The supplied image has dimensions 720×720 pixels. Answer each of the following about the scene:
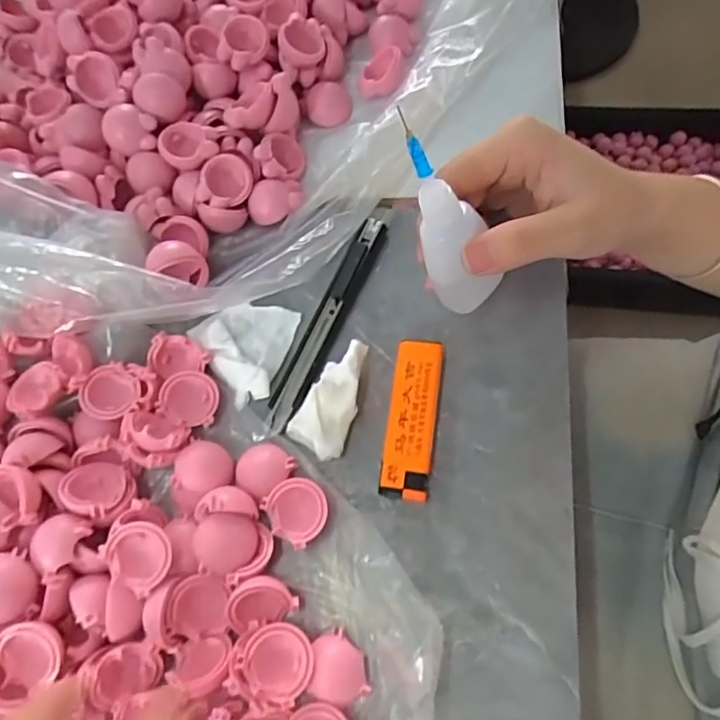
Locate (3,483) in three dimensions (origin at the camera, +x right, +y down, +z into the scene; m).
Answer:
(-0.168, 0.058, 0.260)

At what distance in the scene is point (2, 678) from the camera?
0.779 ft

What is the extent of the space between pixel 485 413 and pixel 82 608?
208mm

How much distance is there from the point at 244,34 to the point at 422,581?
329 mm

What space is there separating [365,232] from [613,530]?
277 mm

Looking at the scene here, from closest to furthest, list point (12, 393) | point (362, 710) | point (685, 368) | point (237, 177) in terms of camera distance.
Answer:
point (362, 710) < point (12, 393) < point (237, 177) < point (685, 368)

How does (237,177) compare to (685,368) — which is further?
(685,368)

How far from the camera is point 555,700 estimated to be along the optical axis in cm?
23.6

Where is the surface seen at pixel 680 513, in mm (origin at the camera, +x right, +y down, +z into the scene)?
(224, 108, 386)

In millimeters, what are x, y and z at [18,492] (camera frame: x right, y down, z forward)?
(-160, 62, 259)

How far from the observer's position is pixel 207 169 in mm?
325

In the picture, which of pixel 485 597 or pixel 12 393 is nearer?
pixel 485 597

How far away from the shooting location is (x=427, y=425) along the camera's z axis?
0.890 ft

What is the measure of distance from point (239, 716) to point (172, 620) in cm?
5.0

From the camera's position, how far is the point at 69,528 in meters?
0.254

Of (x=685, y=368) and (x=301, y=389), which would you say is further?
(x=685, y=368)

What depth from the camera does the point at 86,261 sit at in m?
0.277

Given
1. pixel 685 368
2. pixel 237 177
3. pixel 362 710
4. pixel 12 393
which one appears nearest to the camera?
pixel 362 710

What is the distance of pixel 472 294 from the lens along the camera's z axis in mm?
264

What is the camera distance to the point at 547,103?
0.401 m

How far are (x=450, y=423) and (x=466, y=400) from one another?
0.049ft

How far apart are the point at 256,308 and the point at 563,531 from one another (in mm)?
196

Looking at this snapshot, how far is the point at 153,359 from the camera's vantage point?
297mm
